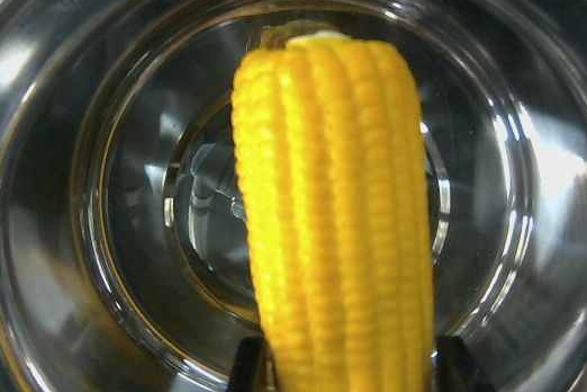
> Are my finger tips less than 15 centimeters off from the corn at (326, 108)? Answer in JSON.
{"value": true}
